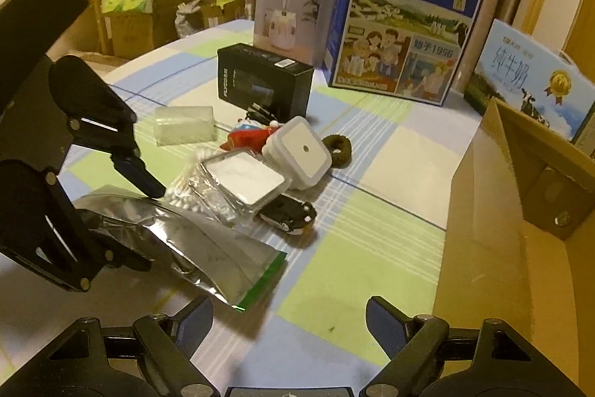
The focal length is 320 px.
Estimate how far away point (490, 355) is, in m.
0.063
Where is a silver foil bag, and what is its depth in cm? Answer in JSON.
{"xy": [227, 264], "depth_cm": 20.7}
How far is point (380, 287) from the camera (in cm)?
25.7
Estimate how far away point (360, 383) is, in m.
0.202
